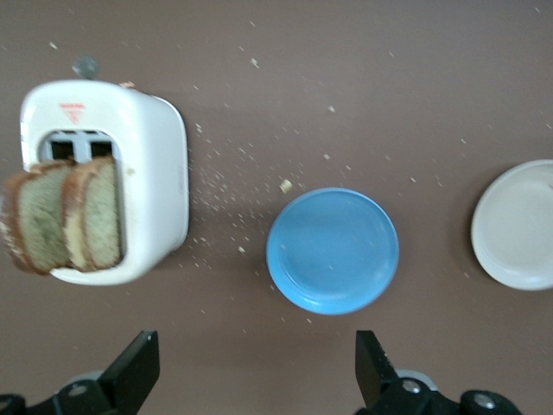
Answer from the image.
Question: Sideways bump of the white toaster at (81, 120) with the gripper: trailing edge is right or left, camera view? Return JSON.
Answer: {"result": "right"}

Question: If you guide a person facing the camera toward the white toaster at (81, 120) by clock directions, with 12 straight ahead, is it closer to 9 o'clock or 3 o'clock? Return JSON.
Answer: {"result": "3 o'clock"}

